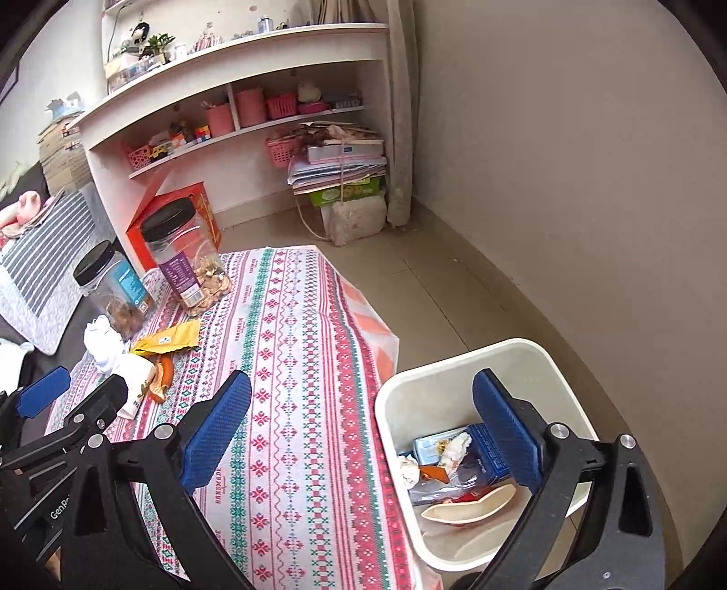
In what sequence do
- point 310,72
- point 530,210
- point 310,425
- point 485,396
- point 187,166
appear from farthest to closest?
point 187,166
point 310,72
point 530,210
point 310,425
point 485,396

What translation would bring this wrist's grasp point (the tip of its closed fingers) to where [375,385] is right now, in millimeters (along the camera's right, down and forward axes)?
(12, 62, 168)

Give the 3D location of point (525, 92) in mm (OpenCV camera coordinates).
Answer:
(337, -424, 391)

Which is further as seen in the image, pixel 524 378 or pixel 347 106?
pixel 347 106

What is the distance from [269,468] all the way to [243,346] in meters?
0.164

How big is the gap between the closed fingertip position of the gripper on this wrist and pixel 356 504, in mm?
164

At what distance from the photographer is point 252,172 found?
1.096 m

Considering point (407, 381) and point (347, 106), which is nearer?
point (407, 381)

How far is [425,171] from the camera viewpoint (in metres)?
0.899

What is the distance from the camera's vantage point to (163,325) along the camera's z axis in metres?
0.383

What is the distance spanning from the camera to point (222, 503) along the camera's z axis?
0.196 meters

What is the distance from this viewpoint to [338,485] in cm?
21.4

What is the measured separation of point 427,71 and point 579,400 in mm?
1010

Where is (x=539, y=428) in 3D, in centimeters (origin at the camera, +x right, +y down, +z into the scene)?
(5.3, 4.0, 6.5)

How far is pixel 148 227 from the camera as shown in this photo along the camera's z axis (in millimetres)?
295

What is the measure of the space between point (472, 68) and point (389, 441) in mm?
795

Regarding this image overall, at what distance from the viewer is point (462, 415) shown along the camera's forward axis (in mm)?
407

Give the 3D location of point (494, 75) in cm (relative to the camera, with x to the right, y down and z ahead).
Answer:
(30.2, -51.2, 44.1)

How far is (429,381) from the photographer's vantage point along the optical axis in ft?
1.011

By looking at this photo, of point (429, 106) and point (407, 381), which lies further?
point (429, 106)

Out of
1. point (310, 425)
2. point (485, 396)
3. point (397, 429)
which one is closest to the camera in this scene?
point (485, 396)

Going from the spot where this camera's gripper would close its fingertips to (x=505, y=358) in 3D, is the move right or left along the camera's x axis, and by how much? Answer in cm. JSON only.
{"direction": "right", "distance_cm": 17.9}

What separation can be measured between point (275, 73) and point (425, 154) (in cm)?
70.0

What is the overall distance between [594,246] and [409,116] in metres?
0.639

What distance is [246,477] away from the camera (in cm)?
21.8

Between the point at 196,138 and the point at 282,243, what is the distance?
564mm

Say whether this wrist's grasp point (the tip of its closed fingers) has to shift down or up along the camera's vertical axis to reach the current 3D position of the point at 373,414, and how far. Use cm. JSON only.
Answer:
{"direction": "down", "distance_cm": 8.4}
